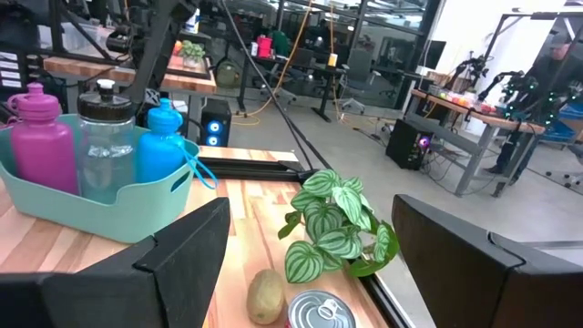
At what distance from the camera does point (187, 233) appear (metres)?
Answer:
0.075 metres
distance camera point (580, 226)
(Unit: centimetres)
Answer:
278.9 centimetres
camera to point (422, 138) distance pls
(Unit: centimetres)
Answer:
321.6 centimetres
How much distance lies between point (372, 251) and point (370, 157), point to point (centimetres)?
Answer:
307.8 centimetres
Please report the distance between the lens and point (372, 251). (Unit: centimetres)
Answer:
45.0 centimetres
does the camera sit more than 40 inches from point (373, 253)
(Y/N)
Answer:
N
